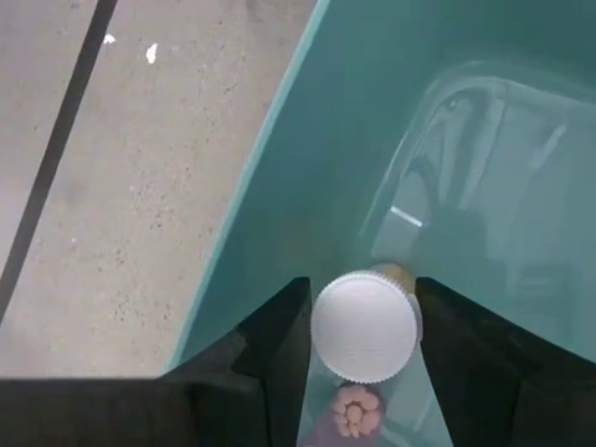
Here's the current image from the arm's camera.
Question: What's the actual width across the white cap?
Answer: 2.5cm

Question: How far is the white cap at pixel (365, 314) located from the teal bin at pixel (489, 148)?
Answer: 9.1cm

